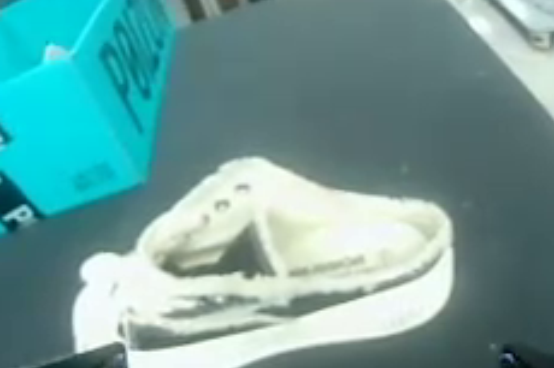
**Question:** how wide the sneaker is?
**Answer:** 12.6cm

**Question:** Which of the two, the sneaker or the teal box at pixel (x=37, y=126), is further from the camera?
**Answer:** the teal box

